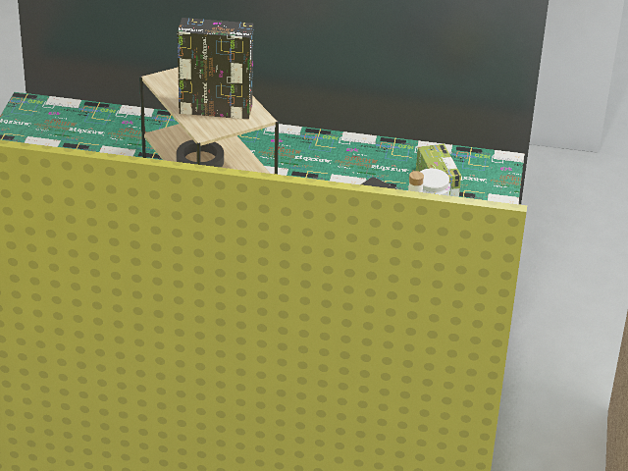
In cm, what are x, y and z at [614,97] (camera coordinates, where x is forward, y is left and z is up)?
(578.0, -105.7, 48.5)

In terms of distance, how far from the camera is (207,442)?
3501 mm

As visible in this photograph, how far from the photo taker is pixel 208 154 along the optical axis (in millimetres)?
3707

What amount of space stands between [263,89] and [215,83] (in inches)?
27.26

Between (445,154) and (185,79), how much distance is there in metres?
0.716

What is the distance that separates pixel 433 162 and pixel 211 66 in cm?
65.7

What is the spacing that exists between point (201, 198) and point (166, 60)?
1150 millimetres

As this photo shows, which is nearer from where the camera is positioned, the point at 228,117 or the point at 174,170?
the point at 174,170

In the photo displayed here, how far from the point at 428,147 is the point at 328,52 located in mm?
385

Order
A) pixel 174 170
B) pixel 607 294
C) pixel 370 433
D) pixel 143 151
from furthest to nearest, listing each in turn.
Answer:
pixel 607 294
pixel 143 151
pixel 370 433
pixel 174 170

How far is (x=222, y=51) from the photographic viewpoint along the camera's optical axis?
345.1 centimetres

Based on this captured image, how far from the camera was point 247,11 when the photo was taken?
13.308 feet

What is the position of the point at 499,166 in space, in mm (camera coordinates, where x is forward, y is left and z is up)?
(3988, -451, 168)

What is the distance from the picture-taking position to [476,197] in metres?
3.882

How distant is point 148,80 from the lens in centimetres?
365.8

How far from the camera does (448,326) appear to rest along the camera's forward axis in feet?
10.485

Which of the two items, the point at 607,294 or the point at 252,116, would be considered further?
the point at 607,294

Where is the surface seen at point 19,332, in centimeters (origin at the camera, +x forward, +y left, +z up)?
(339.9, 61.0, -20.0)

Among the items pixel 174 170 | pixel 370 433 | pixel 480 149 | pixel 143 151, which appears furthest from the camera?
pixel 480 149

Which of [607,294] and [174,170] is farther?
[607,294]

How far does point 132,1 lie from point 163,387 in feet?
3.706

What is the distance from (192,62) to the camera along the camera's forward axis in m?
3.475

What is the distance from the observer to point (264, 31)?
4084mm
